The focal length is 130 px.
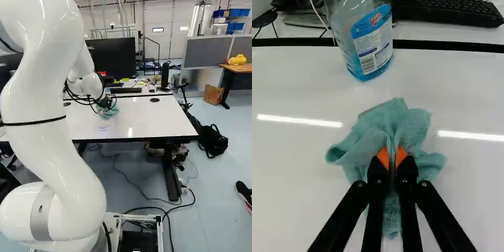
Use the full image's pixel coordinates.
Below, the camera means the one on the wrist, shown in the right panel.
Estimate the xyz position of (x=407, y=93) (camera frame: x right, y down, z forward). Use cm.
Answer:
(6.5, -7.2, 27.2)

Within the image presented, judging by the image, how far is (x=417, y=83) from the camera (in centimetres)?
27.9

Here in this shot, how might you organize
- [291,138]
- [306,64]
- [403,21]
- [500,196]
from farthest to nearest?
[403,21]
[306,64]
[291,138]
[500,196]

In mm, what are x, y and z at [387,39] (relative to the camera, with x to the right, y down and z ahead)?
(18, -165, 244)

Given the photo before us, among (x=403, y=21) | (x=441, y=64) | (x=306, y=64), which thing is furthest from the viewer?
(x=403, y=21)

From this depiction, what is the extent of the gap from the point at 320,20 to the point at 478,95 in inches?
17.87

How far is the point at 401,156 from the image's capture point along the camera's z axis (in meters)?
0.13

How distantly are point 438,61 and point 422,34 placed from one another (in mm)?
99

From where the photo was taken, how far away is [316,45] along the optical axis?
36.0 centimetres

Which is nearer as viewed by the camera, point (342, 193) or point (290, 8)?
point (342, 193)

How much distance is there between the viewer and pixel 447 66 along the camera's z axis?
29.0 cm

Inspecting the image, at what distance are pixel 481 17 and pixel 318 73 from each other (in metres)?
0.45

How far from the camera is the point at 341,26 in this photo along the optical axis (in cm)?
20.3

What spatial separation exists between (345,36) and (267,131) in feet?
0.78

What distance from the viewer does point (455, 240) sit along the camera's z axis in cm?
7.1

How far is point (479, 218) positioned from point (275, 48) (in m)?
0.59

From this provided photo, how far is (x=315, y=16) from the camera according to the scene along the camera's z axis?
382 millimetres

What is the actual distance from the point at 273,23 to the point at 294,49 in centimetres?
15.2

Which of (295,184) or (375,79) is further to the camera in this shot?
(375,79)

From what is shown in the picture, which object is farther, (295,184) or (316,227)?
(295,184)

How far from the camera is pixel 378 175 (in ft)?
0.37

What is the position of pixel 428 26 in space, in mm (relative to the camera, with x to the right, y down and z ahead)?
(141, -277, 343)

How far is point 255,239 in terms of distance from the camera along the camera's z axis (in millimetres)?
195
